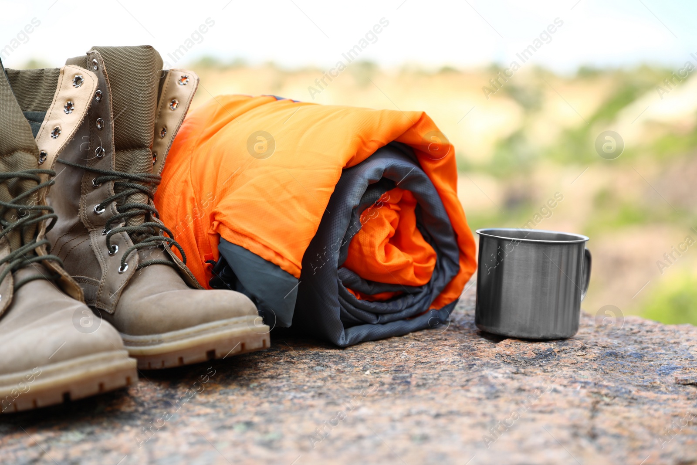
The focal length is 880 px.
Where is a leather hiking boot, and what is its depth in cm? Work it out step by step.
Location: (132, 222)
Edge pixels: (96, 49), (176, 364)
Apparent span = √((176 − 96)² + (364 − 49)²) = 325 px
Real span ≈ 26.4 cm
Depth = focal length × real span ÷ apparent span = 880 × 26.4 ÷ 325 = 71.5 cm
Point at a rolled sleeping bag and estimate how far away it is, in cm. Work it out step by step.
Location: (319, 215)
Edge pixels: (169, 160), (472, 268)
Apparent span = √((472 − 169)² + (268 − 160)²) = 322 px
Real span ≈ 27.8 cm
Depth = focal length × real span ÷ apparent span = 880 × 27.8 ÷ 322 = 76.0 cm
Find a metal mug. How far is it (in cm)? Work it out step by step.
Location: (530, 282)
Edge pixels: (476, 304), (590, 259)
Apparent span = √((590 − 476)² + (304 − 259)²) = 123 px
Real span ≈ 11.1 cm
Depth = focal length × real span ÷ apparent span = 880 × 11.1 ÷ 123 = 79.4 cm
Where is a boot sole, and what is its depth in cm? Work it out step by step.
Location: (198, 343)
Edge pixels: (128, 353), (269, 330)
Apparent span = √((269 − 128)² + (353 − 330)²) = 143 px
Real span ≈ 10.5 cm
Depth = focal length × real span ÷ apparent span = 880 × 10.5 ÷ 143 = 64.6 cm
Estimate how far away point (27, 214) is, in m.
0.669
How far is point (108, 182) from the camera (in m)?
0.724
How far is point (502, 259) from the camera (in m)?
0.797
